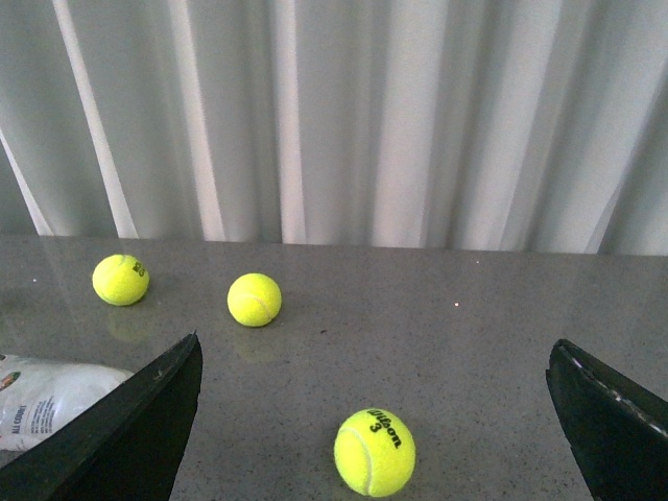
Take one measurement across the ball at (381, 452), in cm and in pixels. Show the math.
Physical size ≈ 6.6 cm
Edges: (334, 452), (414, 452)
Apparent size = 414 − 334 = 80 px
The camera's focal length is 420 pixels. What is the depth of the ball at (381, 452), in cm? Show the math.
Distance = focal length × physical size ÷ apparent size = 420 × 6.6 ÷ 80 = 34.6 cm
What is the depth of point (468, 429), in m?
0.41
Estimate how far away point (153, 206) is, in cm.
72.5
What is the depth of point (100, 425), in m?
0.07
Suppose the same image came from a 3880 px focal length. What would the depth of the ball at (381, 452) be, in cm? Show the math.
Distance = focal length × physical size ÷ apparent size = 3880 × 6.6 ÷ 80 = 320.1 cm
